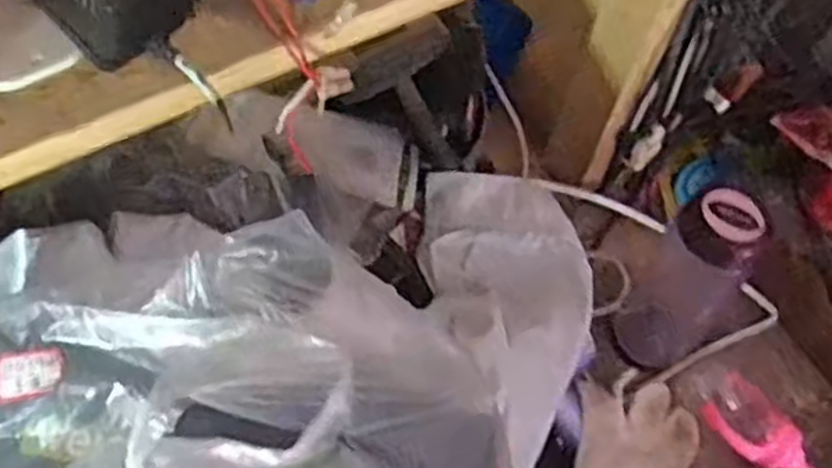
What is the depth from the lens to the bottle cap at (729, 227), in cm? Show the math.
Edge pixels: (685, 204), (759, 253)
Actual size across the line of sight ≈ 6.1 cm
Size in the image = sqrt((759 - 685)^2 + (253 - 204)^2) = 89 px
Focal length ≈ 870 px
Depth = focal length * actual size / size in the image = 870 * 6.1 / 89 = 59.6 cm
